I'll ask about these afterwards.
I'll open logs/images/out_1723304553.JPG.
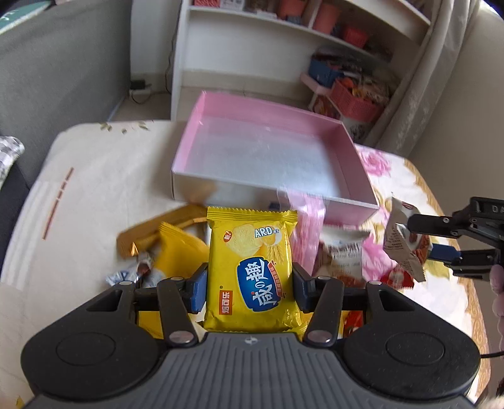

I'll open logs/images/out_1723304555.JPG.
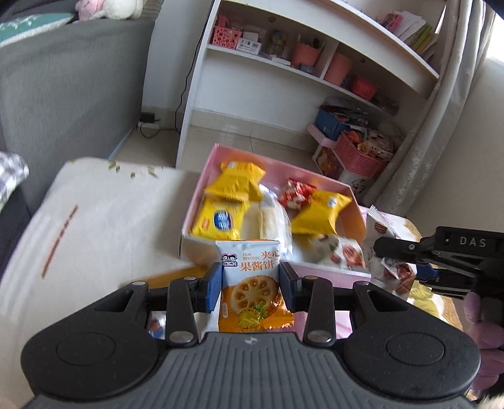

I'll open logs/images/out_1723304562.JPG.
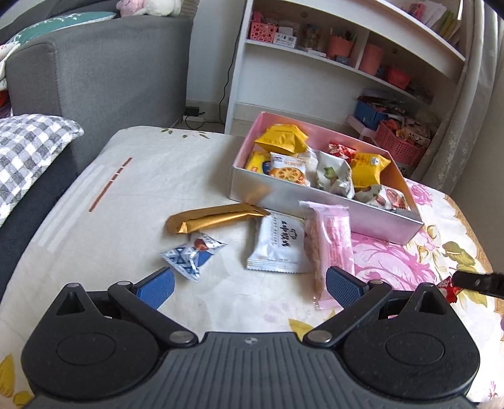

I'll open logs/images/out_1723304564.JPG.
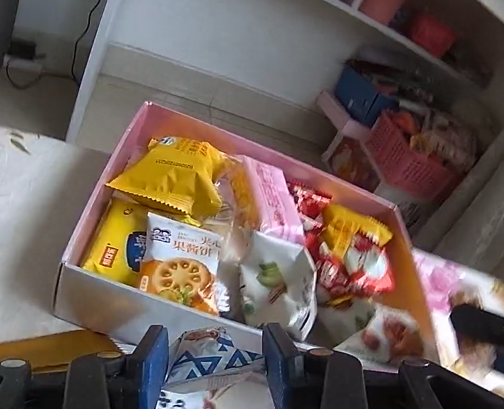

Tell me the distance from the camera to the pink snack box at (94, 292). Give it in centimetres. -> 19.6 centimetres.
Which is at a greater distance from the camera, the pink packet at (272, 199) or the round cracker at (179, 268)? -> The pink packet.
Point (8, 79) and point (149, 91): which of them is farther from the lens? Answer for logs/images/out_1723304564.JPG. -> Point (149, 91).
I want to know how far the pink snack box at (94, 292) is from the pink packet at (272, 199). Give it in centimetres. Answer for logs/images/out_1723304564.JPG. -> 14.8 centimetres.
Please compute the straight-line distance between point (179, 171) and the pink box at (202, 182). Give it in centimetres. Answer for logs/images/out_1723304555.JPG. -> 8.2 centimetres.
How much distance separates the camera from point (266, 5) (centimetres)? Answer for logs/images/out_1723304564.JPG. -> 103.8 centimetres.
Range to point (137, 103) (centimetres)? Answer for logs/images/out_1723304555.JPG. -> 82.2 centimetres.
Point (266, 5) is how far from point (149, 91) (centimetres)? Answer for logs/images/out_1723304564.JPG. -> 38.4 centimetres.
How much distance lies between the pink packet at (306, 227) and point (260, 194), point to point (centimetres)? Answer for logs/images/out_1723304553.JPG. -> 6.0 centimetres.
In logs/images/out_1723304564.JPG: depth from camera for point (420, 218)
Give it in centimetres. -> 104.7 centimetres.
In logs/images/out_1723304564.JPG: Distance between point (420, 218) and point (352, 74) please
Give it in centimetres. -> 41.6 centimetres.
